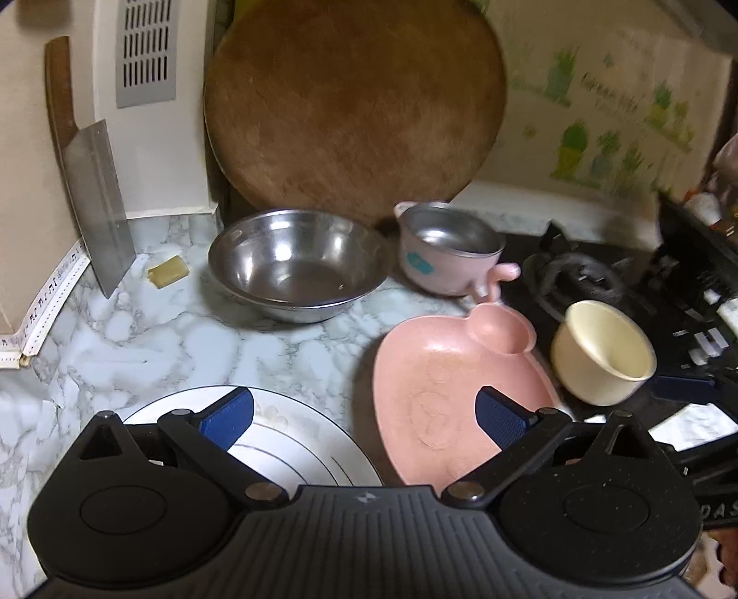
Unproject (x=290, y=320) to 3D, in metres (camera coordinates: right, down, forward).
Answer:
(-0.071, 0.014, 0.326)

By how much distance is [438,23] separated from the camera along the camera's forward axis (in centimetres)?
29.2

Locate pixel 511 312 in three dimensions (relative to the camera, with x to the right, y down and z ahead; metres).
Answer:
(0.157, 0.006, 0.348)

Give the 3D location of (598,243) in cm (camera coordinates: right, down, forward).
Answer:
(51.9, -14.2, 63.0)

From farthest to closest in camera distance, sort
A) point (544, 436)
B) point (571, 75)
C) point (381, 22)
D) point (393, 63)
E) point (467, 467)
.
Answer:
point (571, 75), point (393, 63), point (381, 22), point (467, 467), point (544, 436)

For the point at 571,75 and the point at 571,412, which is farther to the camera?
the point at 571,75

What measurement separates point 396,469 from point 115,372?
264 mm

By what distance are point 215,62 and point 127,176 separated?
0.184m

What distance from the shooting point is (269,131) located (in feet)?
1.127

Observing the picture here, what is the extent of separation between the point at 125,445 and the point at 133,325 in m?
0.302

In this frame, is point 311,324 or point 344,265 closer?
point 311,324

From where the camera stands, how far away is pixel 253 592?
3.5 cm

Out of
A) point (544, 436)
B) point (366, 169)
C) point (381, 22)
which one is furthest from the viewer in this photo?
point (366, 169)

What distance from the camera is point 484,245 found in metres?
0.412

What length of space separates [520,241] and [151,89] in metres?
0.597

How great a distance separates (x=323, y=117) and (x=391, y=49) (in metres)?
0.115

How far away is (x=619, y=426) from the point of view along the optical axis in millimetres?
75

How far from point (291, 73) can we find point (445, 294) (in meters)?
0.306

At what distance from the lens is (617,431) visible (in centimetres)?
7.4

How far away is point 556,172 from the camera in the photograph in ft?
1.998

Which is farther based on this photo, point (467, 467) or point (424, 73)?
point (424, 73)

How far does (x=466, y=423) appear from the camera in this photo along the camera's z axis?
0.271 m

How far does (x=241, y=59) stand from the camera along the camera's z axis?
0.898ft
